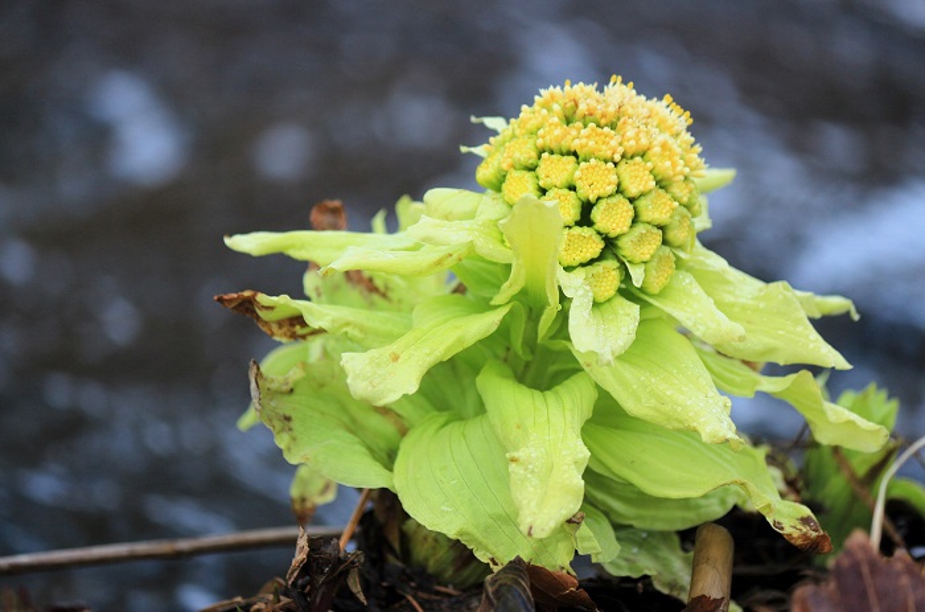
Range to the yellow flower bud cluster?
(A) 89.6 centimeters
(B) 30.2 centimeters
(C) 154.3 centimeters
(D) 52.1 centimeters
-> B
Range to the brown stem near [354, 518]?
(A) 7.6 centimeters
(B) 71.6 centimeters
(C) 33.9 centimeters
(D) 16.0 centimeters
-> C
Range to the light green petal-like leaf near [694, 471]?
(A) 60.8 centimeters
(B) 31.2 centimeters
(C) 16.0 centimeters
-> B
